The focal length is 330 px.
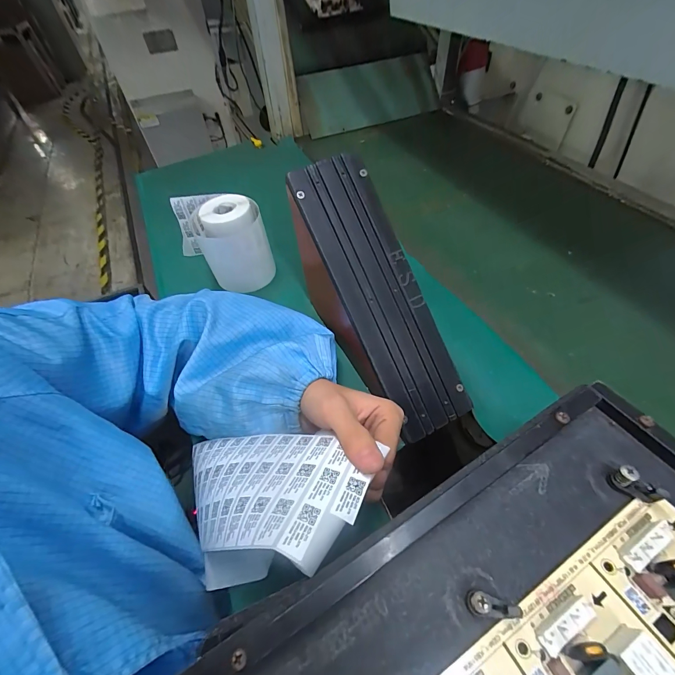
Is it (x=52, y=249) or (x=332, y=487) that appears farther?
(x=52, y=249)

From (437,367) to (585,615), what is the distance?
0.203 metres

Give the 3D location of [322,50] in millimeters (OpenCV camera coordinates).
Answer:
(-30, -574, 654)

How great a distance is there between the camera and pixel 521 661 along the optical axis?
13.9 centimetres

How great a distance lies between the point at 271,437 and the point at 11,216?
90.34 inches

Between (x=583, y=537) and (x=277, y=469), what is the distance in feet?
0.587

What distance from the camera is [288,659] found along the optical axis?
146 mm

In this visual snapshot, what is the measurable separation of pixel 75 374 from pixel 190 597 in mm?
206

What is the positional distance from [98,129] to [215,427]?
2451mm

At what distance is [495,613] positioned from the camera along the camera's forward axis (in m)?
0.146

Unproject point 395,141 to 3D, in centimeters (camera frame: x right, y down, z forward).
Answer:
(12.3, -41.1, 68.8)

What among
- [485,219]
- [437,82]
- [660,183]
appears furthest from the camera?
[660,183]

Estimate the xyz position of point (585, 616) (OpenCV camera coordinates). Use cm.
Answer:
(10.8, 12.1, 14.2)

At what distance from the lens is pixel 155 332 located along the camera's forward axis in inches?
13.58

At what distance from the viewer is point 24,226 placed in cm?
167.0

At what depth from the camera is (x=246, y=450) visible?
26.9 centimetres

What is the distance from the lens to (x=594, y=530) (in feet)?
0.537

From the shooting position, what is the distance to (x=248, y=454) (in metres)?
0.263

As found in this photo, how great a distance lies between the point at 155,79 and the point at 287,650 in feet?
5.039

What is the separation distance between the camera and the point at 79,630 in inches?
6.83

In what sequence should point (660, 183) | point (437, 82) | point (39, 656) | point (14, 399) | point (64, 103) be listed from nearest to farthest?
1. point (39, 656)
2. point (14, 399)
3. point (437, 82)
4. point (660, 183)
5. point (64, 103)

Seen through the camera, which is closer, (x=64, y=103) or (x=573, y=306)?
(x=573, y=306)
